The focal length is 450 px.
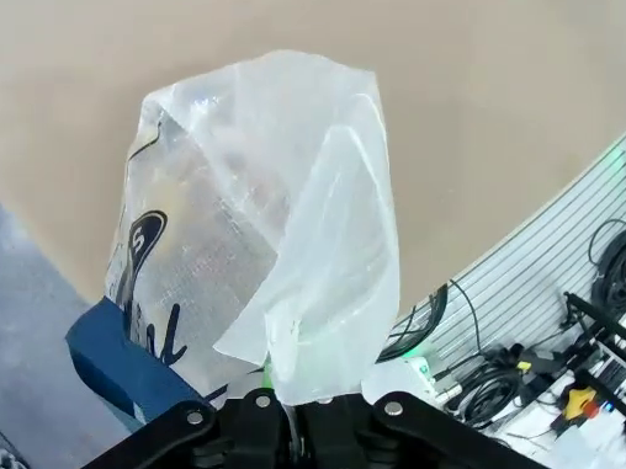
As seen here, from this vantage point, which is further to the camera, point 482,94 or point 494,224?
point 494,224

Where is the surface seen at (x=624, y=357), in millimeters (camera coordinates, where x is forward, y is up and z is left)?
(814, -281, -703)

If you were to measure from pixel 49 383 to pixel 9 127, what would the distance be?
1526 mm

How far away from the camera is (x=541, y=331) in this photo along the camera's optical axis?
922 mm

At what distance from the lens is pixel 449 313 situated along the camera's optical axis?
0.796 metres

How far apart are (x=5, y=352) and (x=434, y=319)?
5.122ft

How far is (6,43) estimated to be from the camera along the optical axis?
328mm

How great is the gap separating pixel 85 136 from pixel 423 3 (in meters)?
0.372

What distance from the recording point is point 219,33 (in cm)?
38.7

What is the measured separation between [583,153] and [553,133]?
0.079 meters

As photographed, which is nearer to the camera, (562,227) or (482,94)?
(482,94)

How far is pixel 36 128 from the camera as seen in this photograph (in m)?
0.369

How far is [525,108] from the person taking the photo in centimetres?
51.0

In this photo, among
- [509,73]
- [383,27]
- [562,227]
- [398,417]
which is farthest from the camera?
[562,227]

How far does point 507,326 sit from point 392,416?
0.879 meters

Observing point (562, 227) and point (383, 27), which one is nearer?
point (383, 27)

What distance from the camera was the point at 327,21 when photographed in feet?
1.340

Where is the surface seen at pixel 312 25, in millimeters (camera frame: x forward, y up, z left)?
(406, 205, 0)

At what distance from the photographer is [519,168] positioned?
540 millimetres

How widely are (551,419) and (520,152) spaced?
824 millimetres

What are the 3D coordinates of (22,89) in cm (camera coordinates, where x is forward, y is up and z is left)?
(35.1, 13.9, 27.9)

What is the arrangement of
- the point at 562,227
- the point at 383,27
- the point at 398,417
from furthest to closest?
the point at 562,227, the point at 383,27, the point at 398,417

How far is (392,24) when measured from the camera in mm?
426
